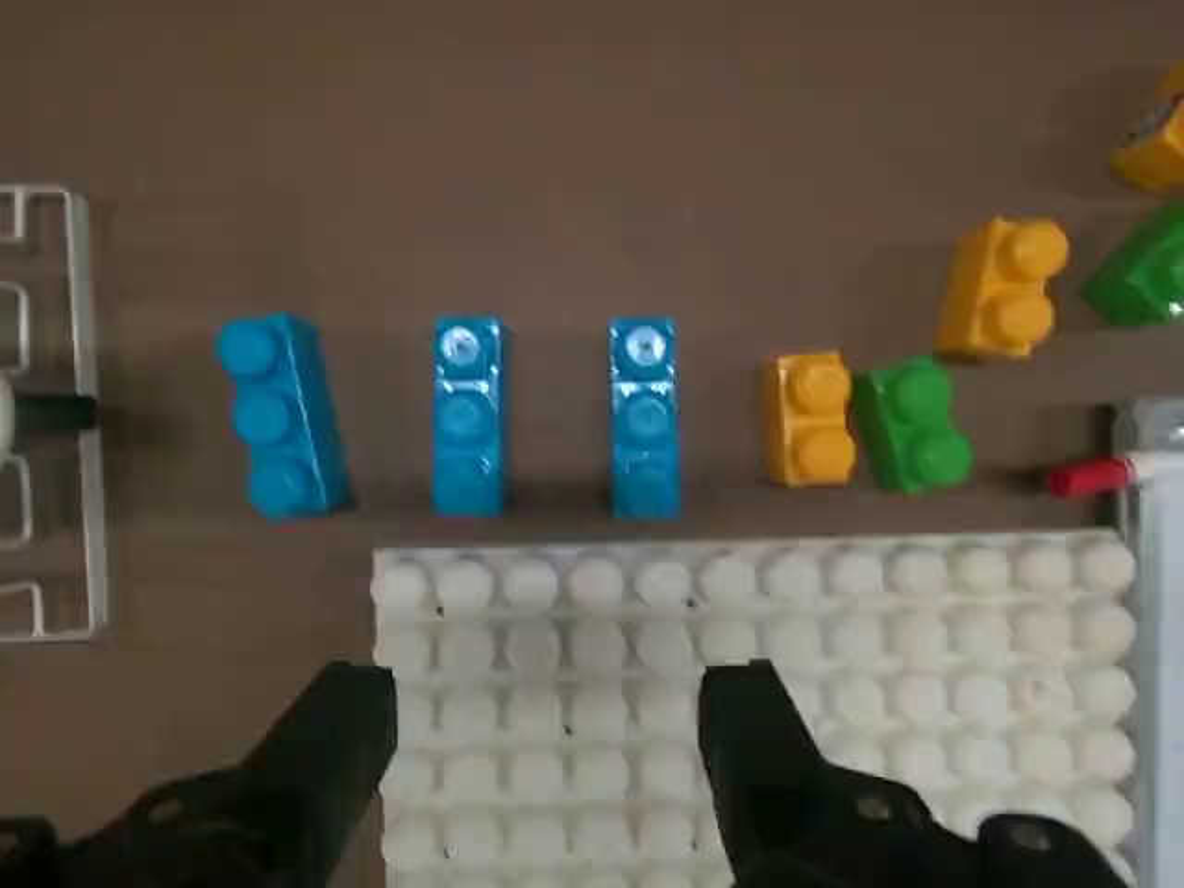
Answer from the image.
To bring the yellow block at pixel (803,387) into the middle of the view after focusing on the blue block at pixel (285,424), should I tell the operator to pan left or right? Right.
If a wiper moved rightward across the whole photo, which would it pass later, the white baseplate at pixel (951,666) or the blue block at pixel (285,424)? The white baseplate.
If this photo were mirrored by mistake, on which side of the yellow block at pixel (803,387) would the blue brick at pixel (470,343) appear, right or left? Right.
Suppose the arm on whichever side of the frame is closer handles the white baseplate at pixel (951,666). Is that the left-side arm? No.
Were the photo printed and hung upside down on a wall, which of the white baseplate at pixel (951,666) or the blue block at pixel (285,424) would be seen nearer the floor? The blue block.
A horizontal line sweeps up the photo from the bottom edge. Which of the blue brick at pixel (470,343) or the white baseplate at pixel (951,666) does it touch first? The white baseplate.
